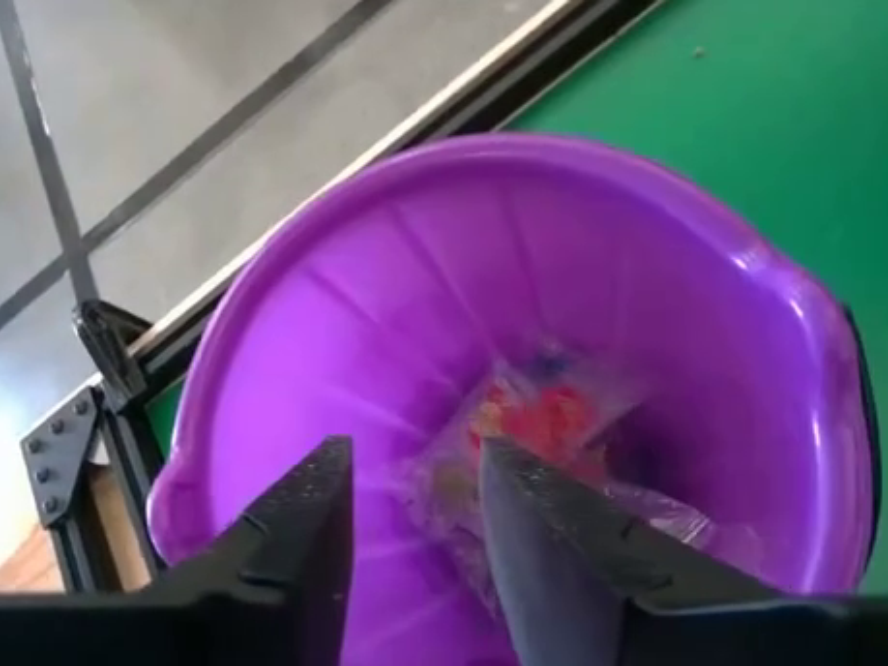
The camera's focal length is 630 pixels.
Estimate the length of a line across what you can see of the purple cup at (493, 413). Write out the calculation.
Physical size ≈ 17.0 cm
Endpoints: (150, 524), (839, 302)
Size in the image = √((839 − 150)² + (524 − 302)²) = 724 px
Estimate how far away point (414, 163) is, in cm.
17.8
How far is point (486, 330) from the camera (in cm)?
24.5
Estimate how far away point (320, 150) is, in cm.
145.2
